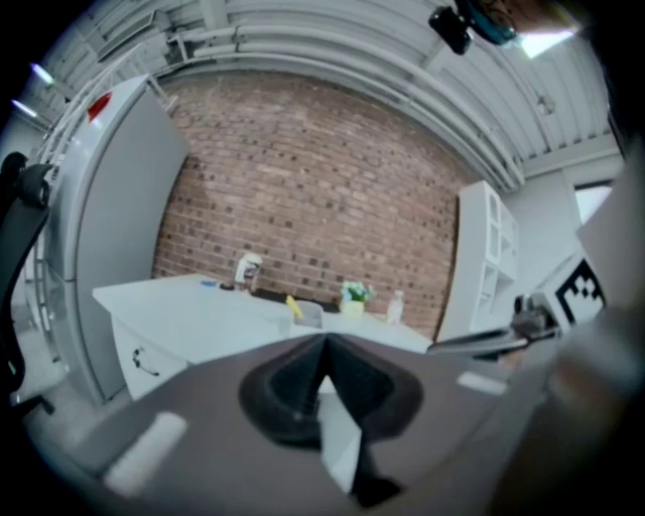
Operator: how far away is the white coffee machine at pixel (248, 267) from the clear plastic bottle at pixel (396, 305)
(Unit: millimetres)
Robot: My estimate is 726 millimetres.
